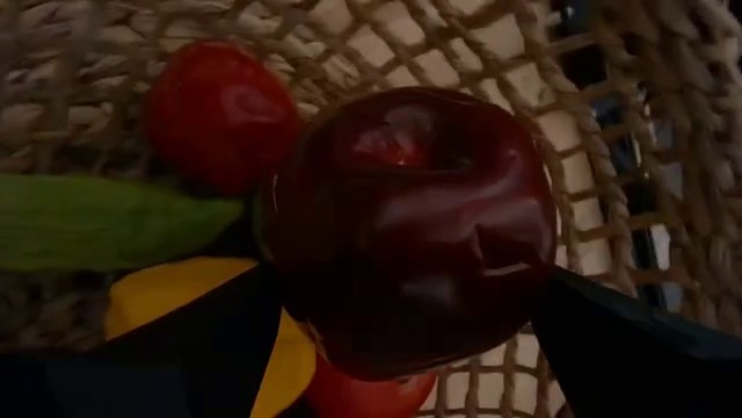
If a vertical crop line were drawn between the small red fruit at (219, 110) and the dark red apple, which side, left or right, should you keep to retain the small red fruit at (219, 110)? left
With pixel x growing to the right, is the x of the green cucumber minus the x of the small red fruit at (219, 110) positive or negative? negative
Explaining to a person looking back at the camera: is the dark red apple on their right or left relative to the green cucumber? left
